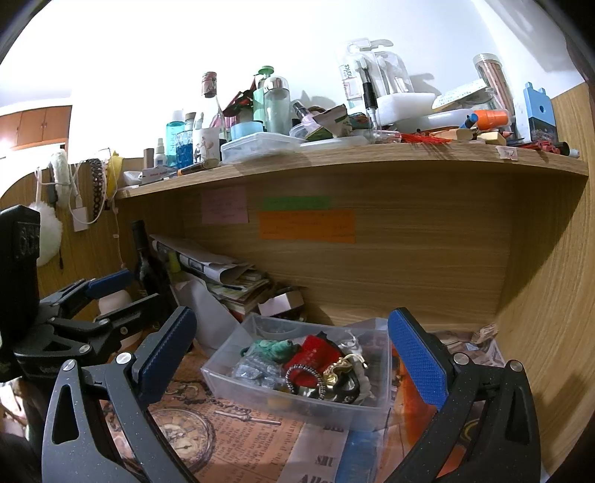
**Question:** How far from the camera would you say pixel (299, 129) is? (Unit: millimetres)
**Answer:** I'd estimate 236 mm.

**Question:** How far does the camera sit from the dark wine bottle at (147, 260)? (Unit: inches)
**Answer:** Estimated at 14.8 in.

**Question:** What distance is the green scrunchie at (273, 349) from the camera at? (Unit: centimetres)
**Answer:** 32.8 cm or so.

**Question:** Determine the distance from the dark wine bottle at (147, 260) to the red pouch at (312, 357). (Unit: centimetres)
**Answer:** Close to 34.3 cm.

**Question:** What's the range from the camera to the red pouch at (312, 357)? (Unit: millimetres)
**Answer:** Its depth is about 301 mm.

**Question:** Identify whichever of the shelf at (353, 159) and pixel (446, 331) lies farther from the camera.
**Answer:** That's pixel (446, 331).

